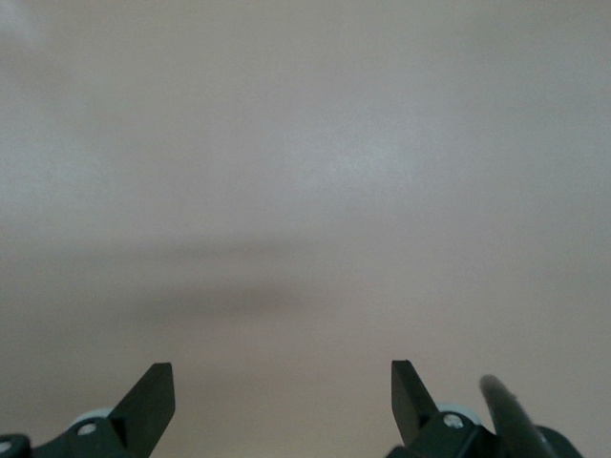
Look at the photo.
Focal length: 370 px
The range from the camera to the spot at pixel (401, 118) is 607 millimetres.
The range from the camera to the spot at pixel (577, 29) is 594 millimetres.
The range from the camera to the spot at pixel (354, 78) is 598 millimetres.
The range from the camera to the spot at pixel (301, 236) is 623 millimetres.
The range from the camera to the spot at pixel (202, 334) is 638 millimetres.
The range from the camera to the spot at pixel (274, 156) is 608 millimetres.
